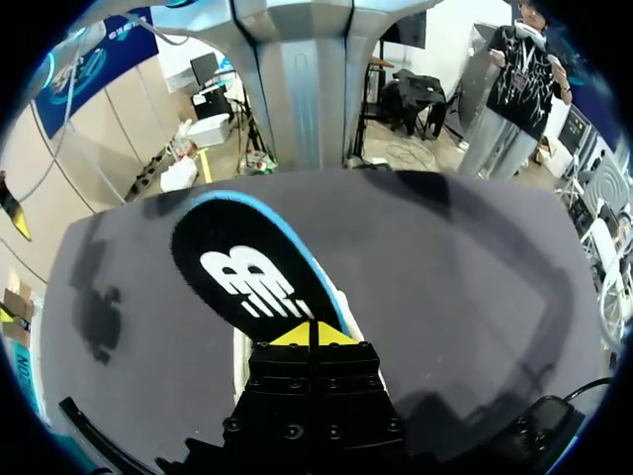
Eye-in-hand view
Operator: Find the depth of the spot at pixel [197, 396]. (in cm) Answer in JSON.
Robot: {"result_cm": 14.9}
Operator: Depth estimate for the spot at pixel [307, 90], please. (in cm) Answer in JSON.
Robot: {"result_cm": 41.6}
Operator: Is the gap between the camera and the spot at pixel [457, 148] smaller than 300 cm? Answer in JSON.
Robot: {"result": true}
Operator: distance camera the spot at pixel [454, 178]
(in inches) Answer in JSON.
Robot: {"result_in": 11.8}
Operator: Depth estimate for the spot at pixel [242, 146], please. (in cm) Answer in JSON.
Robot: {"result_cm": 177.4}
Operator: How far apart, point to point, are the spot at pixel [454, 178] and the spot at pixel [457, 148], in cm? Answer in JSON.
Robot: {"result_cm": 207.6}
